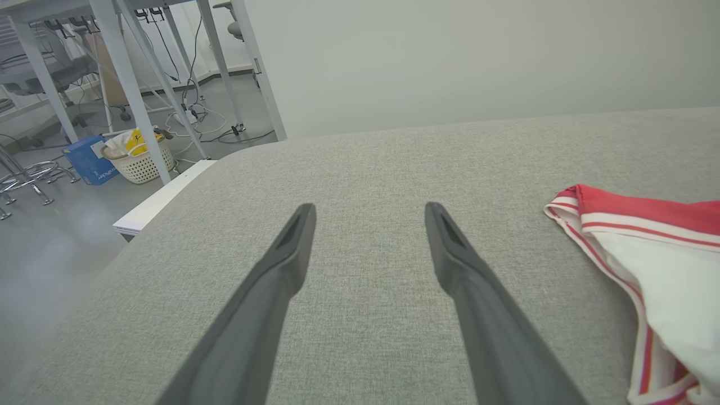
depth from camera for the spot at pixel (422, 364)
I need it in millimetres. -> 168 mm
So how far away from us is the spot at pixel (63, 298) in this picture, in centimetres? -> 80 cm
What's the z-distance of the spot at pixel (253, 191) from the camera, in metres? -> 0.35 m
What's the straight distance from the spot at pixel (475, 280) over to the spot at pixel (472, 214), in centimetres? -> 19 cm
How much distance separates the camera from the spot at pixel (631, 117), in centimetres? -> 37 cm
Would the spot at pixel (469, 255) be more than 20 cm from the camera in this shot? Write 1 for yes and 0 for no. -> 0
